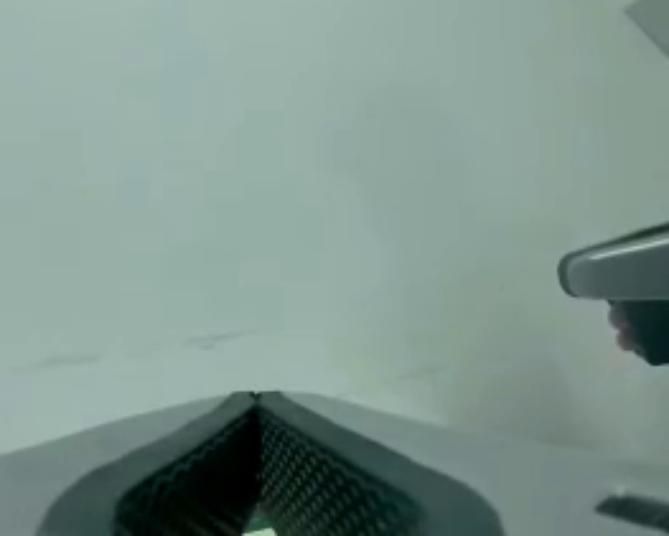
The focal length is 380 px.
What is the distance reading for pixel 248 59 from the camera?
658 millimetres

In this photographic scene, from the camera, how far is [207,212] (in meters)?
0.656

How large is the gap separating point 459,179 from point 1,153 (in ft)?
3.037

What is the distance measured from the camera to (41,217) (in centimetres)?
58.2

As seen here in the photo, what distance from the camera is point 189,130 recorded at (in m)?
0.640

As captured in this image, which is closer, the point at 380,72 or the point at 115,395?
the point at 115,395

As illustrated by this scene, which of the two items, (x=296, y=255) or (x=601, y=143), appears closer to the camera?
(x=296, y=255)

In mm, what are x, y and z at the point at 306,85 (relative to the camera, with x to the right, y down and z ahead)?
(-44, -351, 687)

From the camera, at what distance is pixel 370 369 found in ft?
2.414

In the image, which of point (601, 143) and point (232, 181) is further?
point (601, 143)

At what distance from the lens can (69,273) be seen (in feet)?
1.973

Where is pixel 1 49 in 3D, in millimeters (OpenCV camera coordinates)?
(-687, -451, 529)

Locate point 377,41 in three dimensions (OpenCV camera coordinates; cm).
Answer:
(10.6, -45.9, 71.8)

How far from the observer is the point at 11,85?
1.783 feet

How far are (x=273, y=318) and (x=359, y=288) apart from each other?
0.551 ft

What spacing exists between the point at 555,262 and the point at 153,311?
0.828 metres

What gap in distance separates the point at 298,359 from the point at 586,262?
569mm

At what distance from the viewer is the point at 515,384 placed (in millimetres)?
812

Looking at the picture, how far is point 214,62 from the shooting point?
644 mm

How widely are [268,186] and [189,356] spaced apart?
344mm

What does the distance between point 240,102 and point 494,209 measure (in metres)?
0.553
